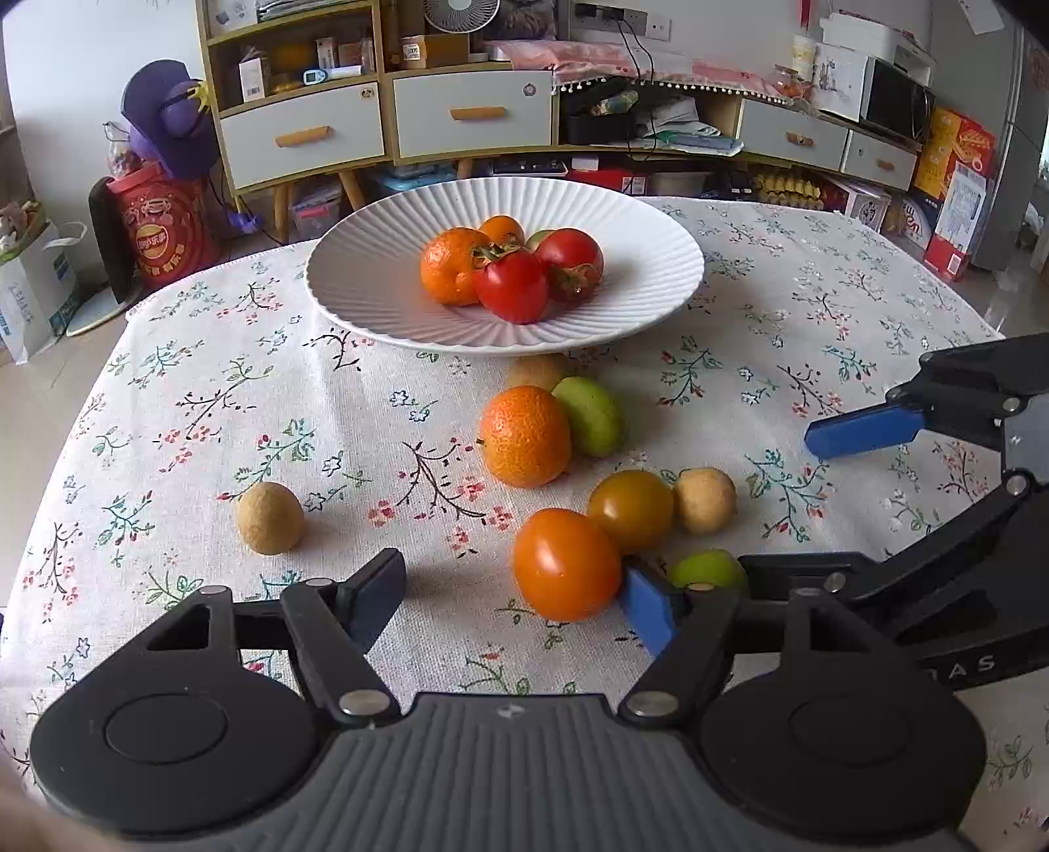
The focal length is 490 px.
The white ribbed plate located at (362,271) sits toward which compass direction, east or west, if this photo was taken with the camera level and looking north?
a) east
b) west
b
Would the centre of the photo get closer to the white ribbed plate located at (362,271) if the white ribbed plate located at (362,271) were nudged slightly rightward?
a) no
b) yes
b
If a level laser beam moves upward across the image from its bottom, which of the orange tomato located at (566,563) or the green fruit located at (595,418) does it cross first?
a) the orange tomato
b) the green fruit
a
